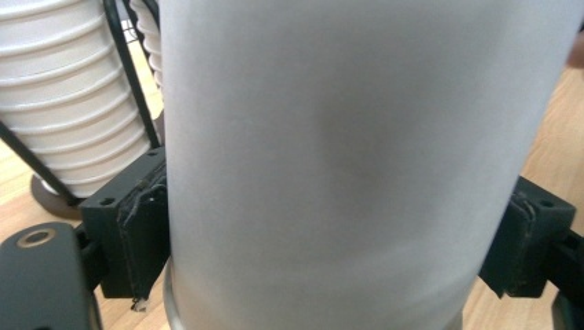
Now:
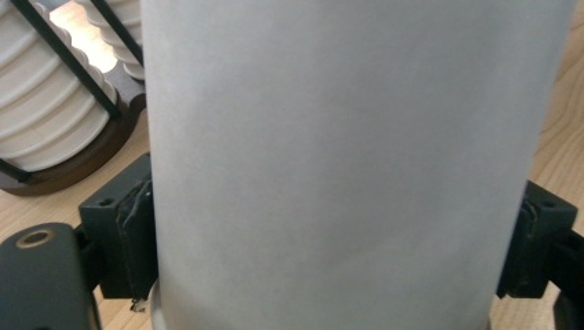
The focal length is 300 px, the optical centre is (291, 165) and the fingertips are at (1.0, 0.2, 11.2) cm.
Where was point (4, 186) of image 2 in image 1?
[51, 207]
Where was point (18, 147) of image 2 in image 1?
[82, 176]
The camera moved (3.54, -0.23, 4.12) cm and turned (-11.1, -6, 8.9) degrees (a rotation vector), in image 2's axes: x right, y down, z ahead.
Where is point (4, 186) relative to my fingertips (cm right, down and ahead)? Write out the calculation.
In image 1: (51, 207)
Lens distortion: small
Without the rotation = (51, 207) rotated by (11.1, 6, -8.9) degrees = (106, 179)
Disparity in x = 106 - 4 = 102 px
Pixels from centre = 106 - 291 = -185 px
Depth = (focal length · move right - pixels from centre · move ahead) / disparity = (300 · 3.54 - (-185) · 4.12) / 102 = (1062 - (-762.2)) / 102 = 1824.2 / 102 = 17.9 cm
Right of the camera ≈ -17.3 cm
Down from the camera ≈ 1.3 cm
Offset = (right, down, depth) - fingertips = (-17.3, 1.3, 17.9) - (1.0, 0.2, 11.2) = (-18.3, 1.1, 6.7) cm
Between the fingers? no
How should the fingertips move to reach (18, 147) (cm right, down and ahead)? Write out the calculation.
In image 1: (82, 176)
Lens distortion: small
Without the rotation = (82, 176) rotated by (11.1, 6, -8.9) degrees = (125, 147)
Disparity in x = 125 - 18 = 107 px
Pixels from centre = 125 - 291 = -166 px
Depth = (focal length · move right - pixels from centre · move ahead) / disparity = (300 · 3.54 - (-166) · 4.12) / 107 = (1062 - (-683.92)) / 107 = 1745.92 / 107 = 16.3 cm
Right of the camera ≈ -15.0 cm
Down from the camera ≈ -1.0 cm
Offset = (right, down, depth) - fingertips = (-15.0, -1.0, 16.3) - (1.0, 0.2, 11.2) = (-16.0, -1.2, 5.1) cm
Between the fingers? no
